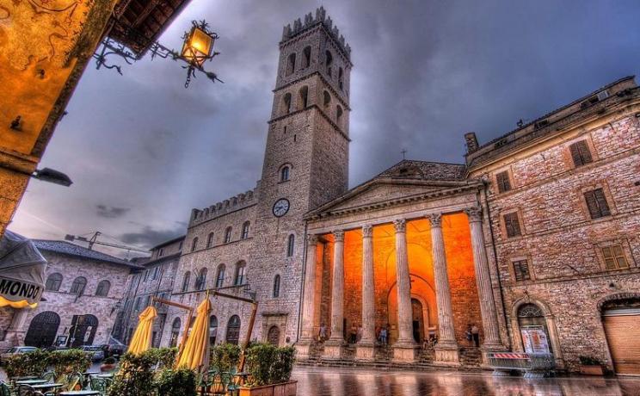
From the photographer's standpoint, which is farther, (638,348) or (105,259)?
(105,259)

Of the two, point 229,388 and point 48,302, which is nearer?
point 229,388

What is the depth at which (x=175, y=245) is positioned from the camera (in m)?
33.2

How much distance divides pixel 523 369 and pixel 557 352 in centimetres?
265

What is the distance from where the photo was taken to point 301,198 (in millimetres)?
23000

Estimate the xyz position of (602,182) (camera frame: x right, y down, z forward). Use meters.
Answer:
(11.94, -0.67, 13.19)

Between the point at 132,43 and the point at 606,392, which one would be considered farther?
the point at 606,392

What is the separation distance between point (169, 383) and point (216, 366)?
461cm

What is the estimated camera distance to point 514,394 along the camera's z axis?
7430 millimetres

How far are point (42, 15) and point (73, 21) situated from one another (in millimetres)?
193

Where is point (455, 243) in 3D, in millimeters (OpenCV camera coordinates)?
(8839, 2946, 20359)

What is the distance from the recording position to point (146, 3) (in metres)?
5.39

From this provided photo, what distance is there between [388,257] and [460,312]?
19.3ft

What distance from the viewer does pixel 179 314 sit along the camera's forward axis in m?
26.3

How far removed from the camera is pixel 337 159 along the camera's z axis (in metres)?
27.0

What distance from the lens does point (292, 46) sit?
30.6 metres

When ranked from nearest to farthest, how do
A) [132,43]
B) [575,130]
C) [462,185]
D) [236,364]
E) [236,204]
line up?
1. [132,43]
2. [236,364]
3. [575,130]
4. [462,185]
5. [236,204]

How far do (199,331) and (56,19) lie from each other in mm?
8220

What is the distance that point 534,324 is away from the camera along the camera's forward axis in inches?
545

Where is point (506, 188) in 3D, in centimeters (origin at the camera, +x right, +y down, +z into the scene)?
(983, -52, 1647)

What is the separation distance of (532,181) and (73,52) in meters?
18.1

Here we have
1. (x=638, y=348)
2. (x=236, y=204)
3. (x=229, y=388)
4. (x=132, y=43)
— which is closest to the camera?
(x=132, y=43)

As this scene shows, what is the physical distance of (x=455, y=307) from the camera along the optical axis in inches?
746
